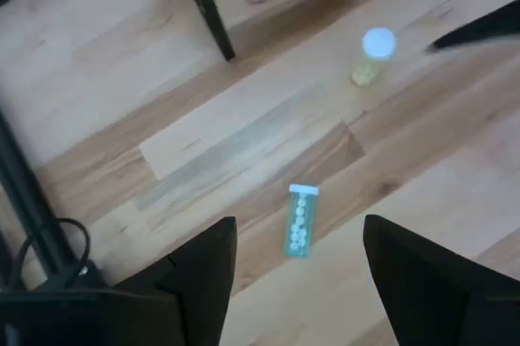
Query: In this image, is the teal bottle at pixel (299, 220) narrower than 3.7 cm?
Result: yep
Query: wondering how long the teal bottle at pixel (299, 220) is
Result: 7 cm
